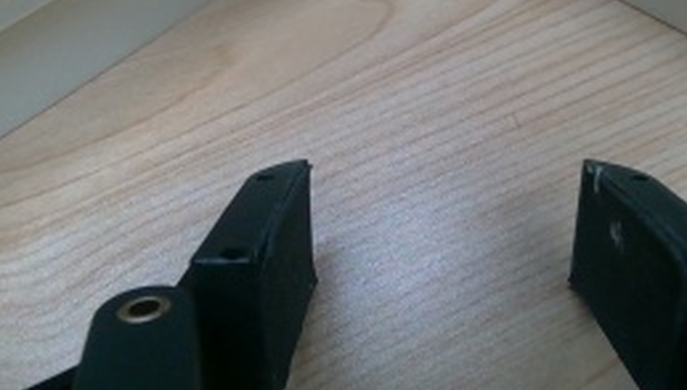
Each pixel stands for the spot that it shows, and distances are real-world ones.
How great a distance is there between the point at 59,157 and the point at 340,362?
77mm

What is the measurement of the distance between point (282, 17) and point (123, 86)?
1.64 inches

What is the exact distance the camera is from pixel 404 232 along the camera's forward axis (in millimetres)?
113

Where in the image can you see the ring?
(25, 30)

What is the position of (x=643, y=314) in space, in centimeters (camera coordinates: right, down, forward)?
(3.9, 1.6, 7.3)

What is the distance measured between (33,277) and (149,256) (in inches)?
0.88

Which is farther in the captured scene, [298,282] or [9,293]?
[9,293]

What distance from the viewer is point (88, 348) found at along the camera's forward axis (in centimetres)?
6.2

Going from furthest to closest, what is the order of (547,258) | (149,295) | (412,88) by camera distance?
(412,88)
(547,258)
(149,295)

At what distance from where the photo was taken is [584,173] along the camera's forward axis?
8.7 centimetres

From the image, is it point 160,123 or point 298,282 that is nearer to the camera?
point 298,282

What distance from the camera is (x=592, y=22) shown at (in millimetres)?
136

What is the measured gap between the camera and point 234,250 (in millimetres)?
71

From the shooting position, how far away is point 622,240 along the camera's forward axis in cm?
7.7

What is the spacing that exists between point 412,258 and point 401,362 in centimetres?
2.0

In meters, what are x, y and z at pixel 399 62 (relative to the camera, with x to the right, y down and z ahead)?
(0.013, -0.031, 0.135)

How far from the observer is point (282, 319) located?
3.07 inches

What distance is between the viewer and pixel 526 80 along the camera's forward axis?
0.129m
